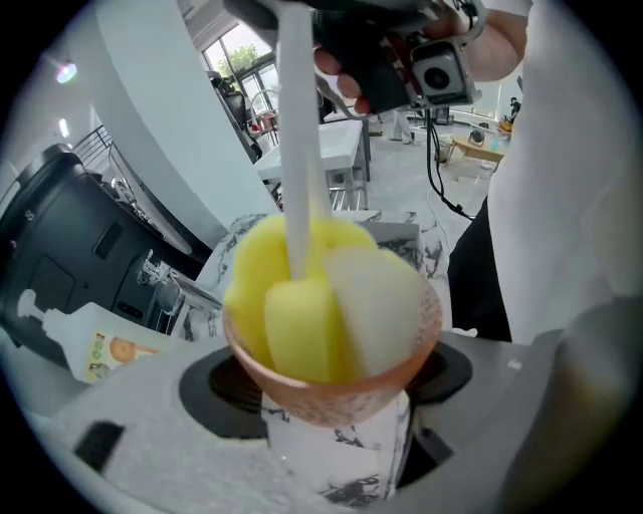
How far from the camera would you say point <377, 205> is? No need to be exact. About 144 cm
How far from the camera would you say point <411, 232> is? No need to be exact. About 24 cm
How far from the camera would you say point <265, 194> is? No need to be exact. About 48 cm
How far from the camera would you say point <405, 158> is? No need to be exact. About 190 cm
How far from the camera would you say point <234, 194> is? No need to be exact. About 36 cm
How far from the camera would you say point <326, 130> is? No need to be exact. About 85 cm
